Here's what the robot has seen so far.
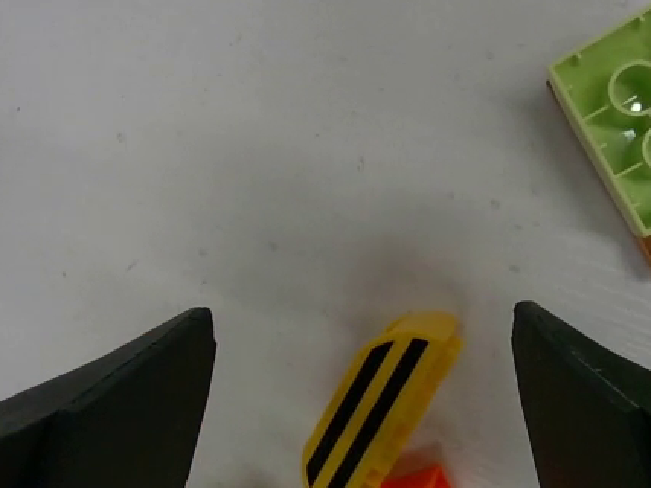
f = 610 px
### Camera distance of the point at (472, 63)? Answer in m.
0.176 metres

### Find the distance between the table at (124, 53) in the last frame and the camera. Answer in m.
0.217 metres

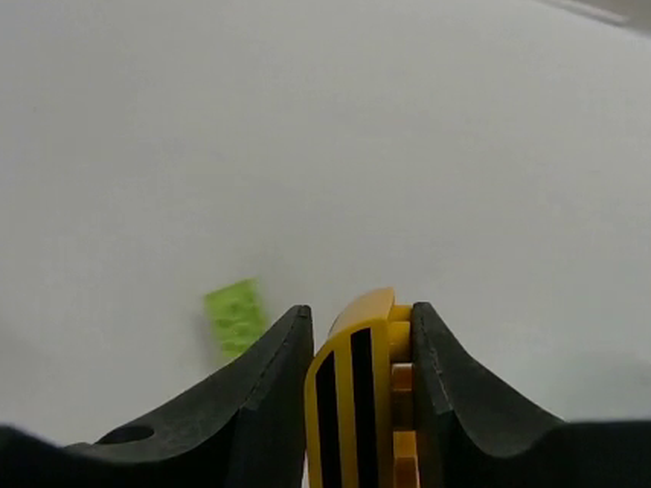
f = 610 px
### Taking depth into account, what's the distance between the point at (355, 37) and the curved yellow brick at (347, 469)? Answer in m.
0.442 metres

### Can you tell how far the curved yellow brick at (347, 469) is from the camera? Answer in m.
0.121 metres

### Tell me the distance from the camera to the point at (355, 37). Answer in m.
0.504 metres

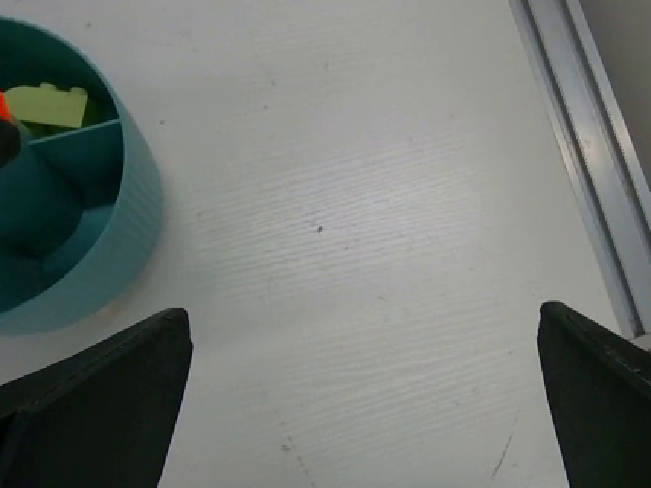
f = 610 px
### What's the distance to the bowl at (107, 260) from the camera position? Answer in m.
0.290 metres

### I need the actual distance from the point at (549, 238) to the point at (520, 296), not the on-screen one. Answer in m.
0.044 metres

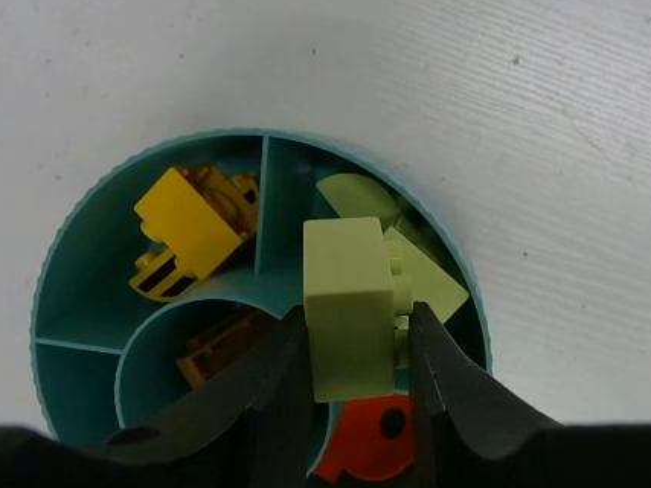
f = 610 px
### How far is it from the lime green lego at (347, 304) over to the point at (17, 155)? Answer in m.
0.231 metres

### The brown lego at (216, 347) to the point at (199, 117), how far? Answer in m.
0.127 metres

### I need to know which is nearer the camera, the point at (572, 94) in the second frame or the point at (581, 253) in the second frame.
the point at (581, 253) in the second frame

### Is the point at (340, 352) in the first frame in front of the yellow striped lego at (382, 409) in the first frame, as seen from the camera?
no

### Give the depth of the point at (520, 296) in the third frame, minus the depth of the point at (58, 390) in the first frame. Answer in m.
0.274 metres

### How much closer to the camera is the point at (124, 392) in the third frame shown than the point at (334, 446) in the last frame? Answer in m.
0.125 metres

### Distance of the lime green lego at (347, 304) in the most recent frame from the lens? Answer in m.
0.132 metres

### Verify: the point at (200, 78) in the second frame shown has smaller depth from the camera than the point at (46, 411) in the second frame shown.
no

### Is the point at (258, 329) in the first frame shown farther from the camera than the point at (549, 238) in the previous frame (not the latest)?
no

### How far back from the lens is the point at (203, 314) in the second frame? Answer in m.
0.394 metres

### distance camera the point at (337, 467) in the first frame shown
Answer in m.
0.167 metres

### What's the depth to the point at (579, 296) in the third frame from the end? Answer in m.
0.383 metres

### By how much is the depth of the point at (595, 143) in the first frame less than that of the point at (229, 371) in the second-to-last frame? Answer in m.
0.221 metres

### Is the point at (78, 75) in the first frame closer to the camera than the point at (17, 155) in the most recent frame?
yes

